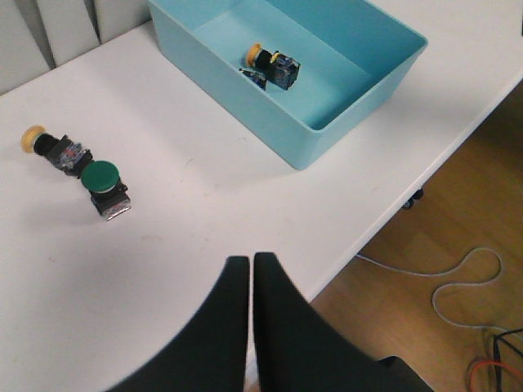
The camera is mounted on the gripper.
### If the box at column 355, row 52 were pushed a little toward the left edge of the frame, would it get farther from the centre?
no

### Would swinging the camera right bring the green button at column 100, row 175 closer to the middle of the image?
no

